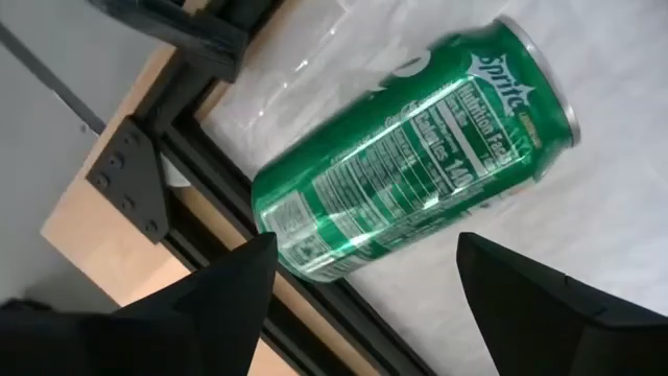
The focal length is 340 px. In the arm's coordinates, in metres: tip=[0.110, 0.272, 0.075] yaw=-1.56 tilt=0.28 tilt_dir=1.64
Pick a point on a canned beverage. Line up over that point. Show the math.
Canned beverage: at (457, 134)
Where the gripper would land: (379, 220)
Error right in the image ≈ 0.024 m
Error up in the image ≈ 0.035 m
Image right, in the arm's axes = (cos(yaw), sin(yaw)) = (cos(-1.56), sin(-1.56)) = (0.011, -1.000)
Image up, in the arm's axes = (-sin(yaw), cos(yaw)) = (1.000, 0.011)
Move = error right * image right + error up * image up = 0.024 * (0.011, -1.000) + 0.035 * (1.000, 0.011) = (0.035, -0.024) m
Goal = tip + move = (0.110, 0.272) + (0.035, -0.024) = (0.145, 0.248) m
Length of the move = sqrt(0.035^2 + (-0.024)^2) = 0.042 m
Lined up before the move (within 0.02 m)? 0.042 >= 0.02, so no
